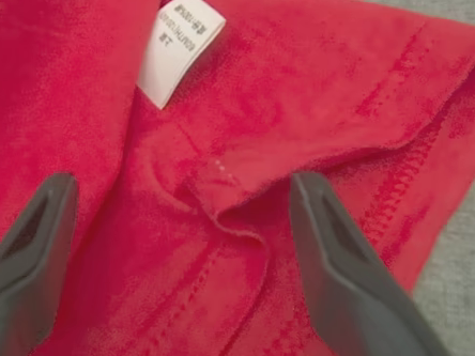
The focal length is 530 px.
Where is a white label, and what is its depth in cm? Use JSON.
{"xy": [183, 45], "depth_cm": 14.3}
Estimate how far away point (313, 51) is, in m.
0.133
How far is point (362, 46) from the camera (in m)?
0.129
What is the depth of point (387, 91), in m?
0.121
